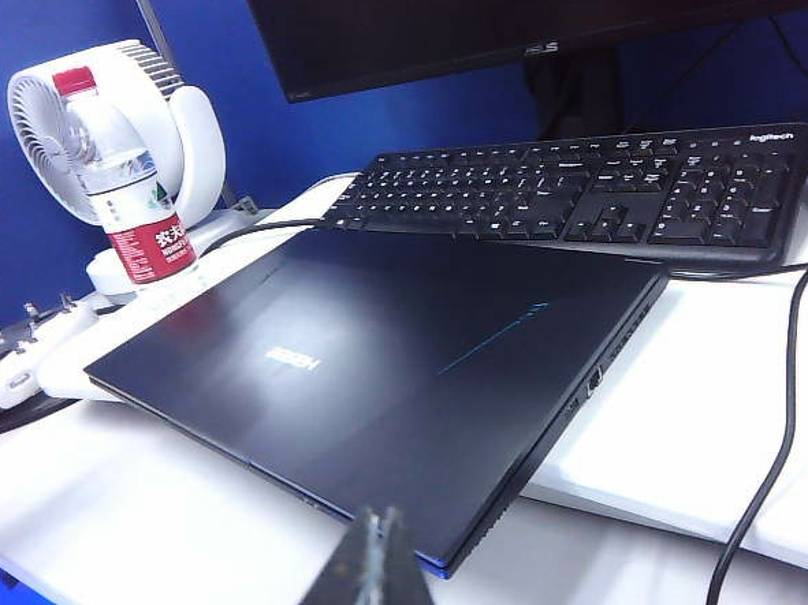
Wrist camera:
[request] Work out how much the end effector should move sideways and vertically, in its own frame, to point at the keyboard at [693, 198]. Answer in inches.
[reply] 7.4 inches to the right, 4.2 inches down.
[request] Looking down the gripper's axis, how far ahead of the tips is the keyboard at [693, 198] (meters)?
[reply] 0.356 meters.
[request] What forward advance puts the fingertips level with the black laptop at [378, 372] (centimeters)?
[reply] 21.9 centimeters.
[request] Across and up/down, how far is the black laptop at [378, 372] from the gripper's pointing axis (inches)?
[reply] 1.2 inches to the left, 6.2 inches down.
